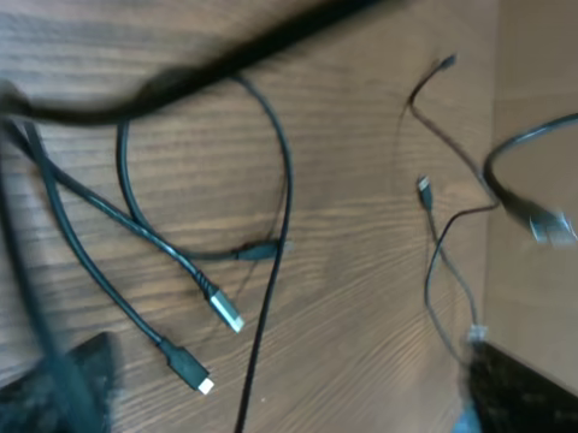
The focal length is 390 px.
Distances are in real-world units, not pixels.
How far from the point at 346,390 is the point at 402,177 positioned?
0.238m

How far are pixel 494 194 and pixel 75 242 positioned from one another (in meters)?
0.751

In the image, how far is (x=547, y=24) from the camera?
25.71 inches

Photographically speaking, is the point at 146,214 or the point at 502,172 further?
the point at 502,172

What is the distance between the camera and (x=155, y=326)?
0.729ft

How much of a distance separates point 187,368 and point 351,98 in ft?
0.855

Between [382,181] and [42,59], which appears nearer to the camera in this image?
[42,59]

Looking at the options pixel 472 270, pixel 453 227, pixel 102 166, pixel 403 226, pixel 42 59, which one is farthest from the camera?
pixel 472 270

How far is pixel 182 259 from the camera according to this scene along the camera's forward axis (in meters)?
0.230

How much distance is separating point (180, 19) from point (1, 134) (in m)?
0.111

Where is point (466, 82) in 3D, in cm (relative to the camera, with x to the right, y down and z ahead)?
(27.3, -20.6, 59.2)

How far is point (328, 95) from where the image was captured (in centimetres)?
32.8

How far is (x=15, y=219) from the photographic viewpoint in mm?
168

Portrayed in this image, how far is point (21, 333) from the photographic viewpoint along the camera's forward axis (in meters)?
0.173

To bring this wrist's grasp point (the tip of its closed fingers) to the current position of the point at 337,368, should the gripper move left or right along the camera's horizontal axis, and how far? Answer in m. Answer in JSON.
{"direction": "right", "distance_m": 0.046}

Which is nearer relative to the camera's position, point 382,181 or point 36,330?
point 36,330

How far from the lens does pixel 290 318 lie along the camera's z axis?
312 mm

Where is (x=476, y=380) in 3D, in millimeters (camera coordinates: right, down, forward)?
(42, 37, 87)

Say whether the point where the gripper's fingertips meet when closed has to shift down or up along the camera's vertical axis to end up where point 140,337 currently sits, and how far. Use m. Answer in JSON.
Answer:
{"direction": "down", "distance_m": 0.032}

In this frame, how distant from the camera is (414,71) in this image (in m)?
0.453

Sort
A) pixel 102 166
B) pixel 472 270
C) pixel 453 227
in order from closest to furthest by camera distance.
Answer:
pixel 102 166 → pixel 453 227 → pixel 472 270

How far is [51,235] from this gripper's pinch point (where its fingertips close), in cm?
14.0

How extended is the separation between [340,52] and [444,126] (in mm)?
263

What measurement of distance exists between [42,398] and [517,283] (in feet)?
2.672

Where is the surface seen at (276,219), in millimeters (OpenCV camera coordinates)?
(-9, 2, 291)

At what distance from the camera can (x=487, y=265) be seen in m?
0.756

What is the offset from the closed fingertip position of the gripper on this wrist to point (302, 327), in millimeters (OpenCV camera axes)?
(11, 59, 229)
